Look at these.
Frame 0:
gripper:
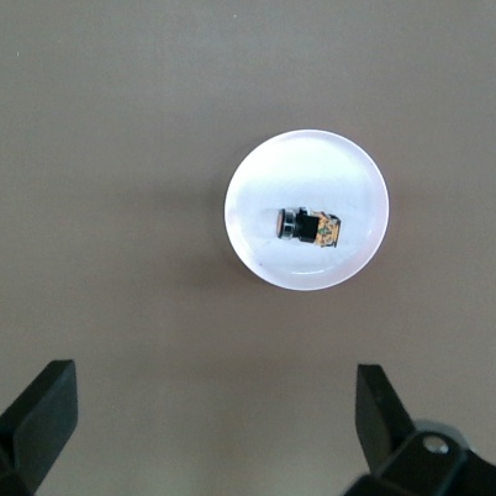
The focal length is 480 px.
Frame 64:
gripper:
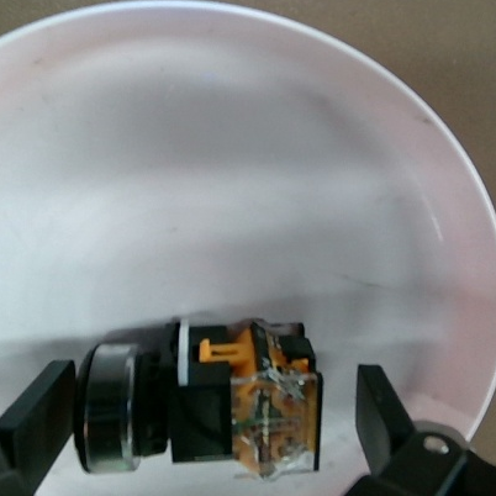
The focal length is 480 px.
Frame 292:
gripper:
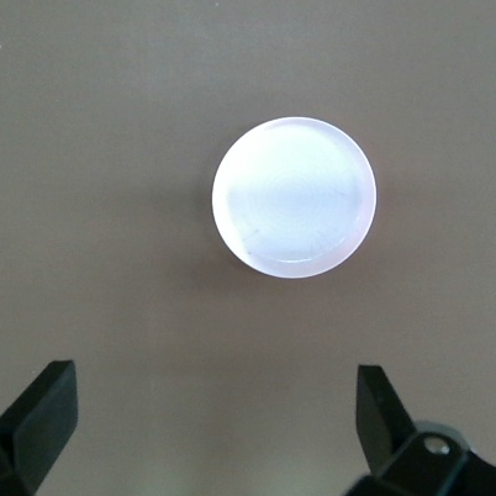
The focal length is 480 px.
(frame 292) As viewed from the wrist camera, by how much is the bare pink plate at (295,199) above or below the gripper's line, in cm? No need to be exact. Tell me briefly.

Should be 2 cm up.

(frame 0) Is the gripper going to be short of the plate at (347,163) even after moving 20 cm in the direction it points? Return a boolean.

True

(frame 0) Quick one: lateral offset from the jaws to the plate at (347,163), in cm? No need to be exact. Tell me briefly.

Roughly 12 cm to the right.

